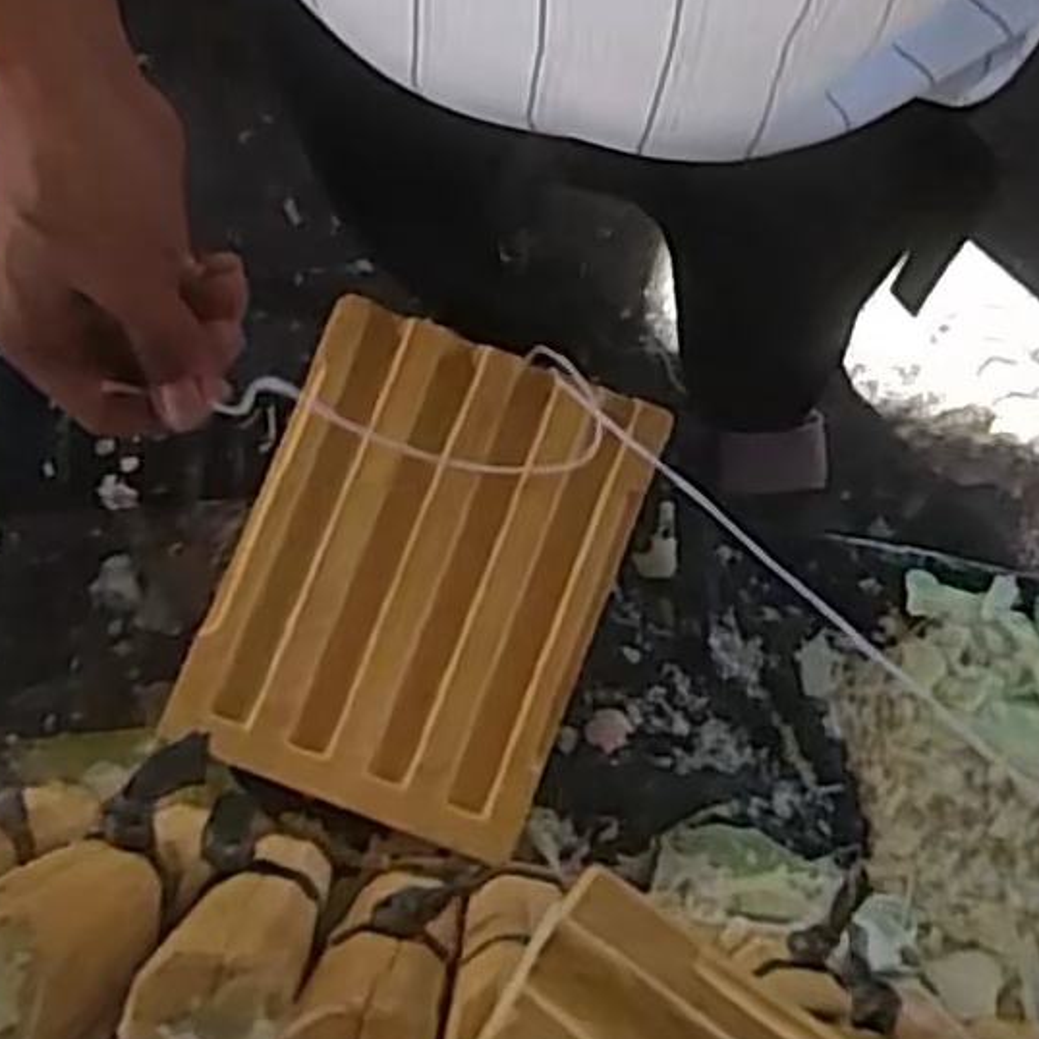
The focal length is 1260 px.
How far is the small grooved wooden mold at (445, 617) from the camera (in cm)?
57.9
